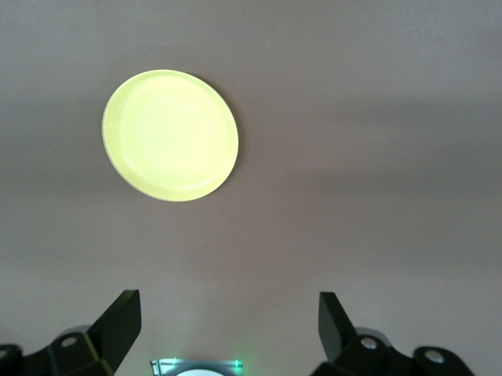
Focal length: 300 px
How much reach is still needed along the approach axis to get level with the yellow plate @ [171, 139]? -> Something like 28.4 cm.
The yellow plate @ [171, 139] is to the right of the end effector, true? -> No.
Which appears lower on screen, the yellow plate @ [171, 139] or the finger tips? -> The finger tips are lower in the photo.
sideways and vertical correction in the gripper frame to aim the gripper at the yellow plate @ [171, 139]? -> Shift 10.3 cm to the left and 9.9 cm up.
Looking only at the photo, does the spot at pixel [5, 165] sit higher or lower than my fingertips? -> In the photo, the spot at pixel [5, 165] appears higher than the fingertips.
